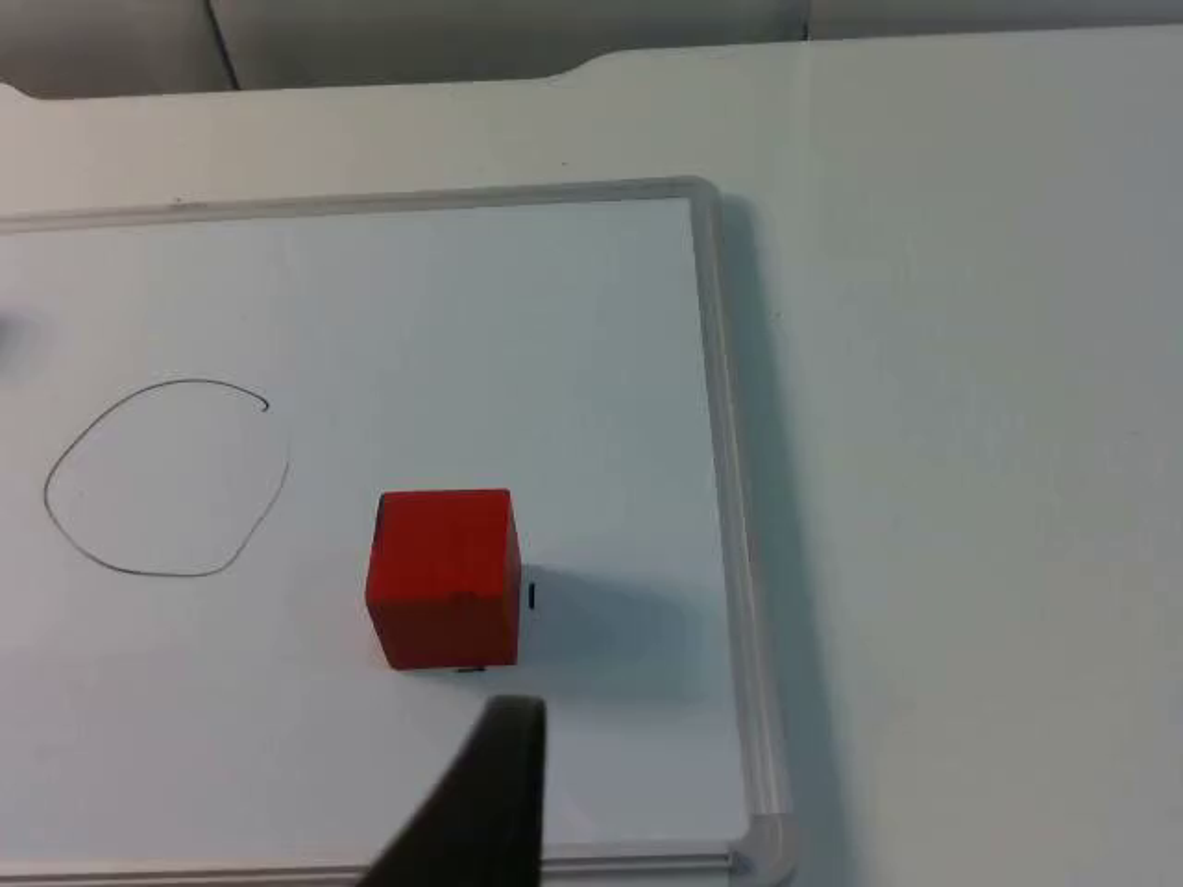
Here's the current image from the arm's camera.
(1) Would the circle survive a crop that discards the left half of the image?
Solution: No
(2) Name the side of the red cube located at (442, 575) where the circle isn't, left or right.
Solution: Right
